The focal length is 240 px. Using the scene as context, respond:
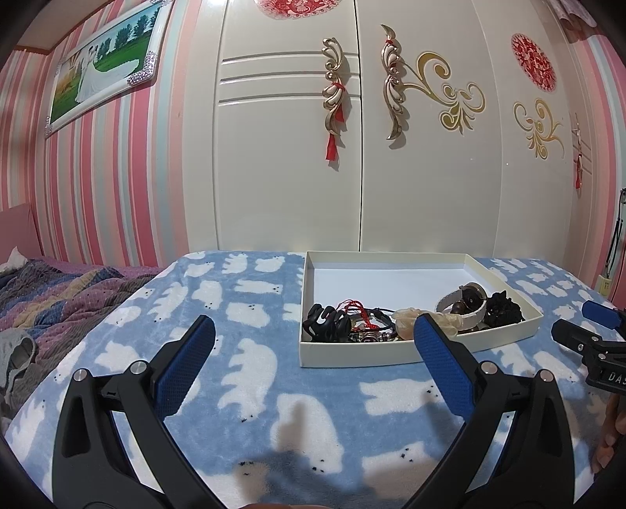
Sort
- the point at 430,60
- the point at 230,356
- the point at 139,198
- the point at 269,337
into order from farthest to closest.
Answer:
the point at 139,198 → the point at 430,60 → the point at 269,337 → the point at 230,356

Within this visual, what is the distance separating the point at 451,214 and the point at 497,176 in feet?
0.62

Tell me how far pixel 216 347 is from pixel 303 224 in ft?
1.09

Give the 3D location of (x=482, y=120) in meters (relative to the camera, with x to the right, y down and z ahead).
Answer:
(0.429, -0.325, 0.429)

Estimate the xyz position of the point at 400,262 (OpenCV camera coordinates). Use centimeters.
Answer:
(16.4, 2.3, 43.1)

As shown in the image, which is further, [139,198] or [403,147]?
[139,198]

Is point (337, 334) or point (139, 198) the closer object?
point (337, 334)

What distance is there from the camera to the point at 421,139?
0.45 m

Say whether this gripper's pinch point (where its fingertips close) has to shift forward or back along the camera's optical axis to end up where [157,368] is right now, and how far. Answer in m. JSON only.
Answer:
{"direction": "back", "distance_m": 0.070}

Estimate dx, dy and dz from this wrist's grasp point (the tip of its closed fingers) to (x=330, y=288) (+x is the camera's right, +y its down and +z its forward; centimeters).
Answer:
(2.8, 2.5, 23.8)

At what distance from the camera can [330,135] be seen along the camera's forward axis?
1.470ft

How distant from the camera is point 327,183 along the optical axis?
19.02 inches

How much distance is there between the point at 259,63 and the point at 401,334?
55.8 cm

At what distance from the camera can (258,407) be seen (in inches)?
6.52

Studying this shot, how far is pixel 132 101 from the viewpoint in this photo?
34.68 inches

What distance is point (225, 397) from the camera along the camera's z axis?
0.17 meters

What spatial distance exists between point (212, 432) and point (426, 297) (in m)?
0.33

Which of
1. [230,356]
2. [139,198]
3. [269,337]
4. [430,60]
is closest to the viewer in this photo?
[230,356]

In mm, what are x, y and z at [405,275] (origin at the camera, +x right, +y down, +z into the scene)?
(168, 46, 410)

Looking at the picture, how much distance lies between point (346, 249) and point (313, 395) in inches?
14.63

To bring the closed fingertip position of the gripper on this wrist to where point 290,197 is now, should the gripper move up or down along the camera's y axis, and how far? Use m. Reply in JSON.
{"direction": "up", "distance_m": 0.142}

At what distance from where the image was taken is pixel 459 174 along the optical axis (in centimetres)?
46.9

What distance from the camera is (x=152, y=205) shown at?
1.08m

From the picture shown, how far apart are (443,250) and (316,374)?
1.512 feet

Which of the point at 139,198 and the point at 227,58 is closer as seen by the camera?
the point at 227,58

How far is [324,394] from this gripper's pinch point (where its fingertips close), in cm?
10.6

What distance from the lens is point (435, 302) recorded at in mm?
324
